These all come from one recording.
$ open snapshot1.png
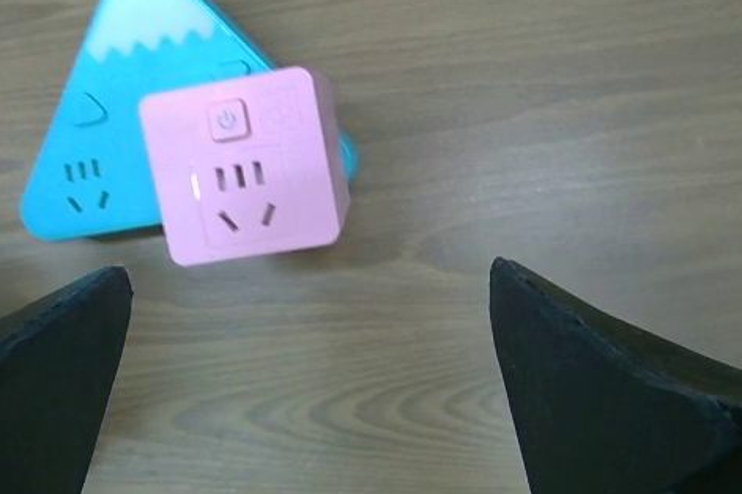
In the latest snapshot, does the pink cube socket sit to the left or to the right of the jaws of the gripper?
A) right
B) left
B

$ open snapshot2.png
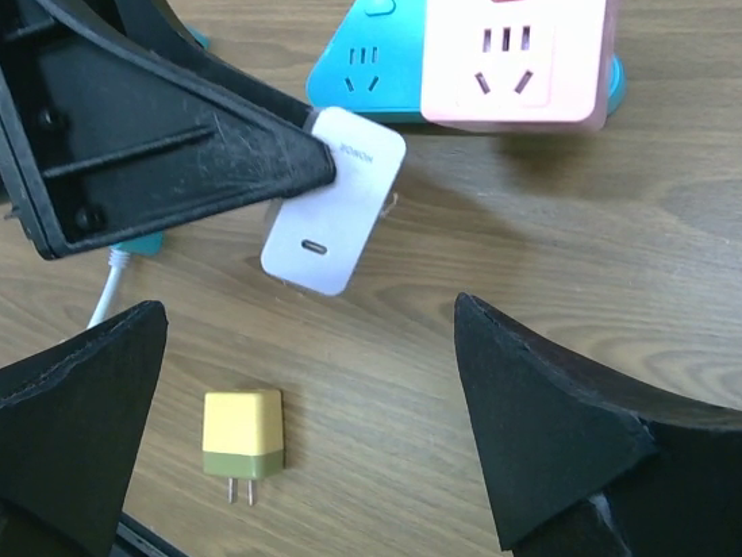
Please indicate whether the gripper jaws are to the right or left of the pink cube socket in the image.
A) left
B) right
A

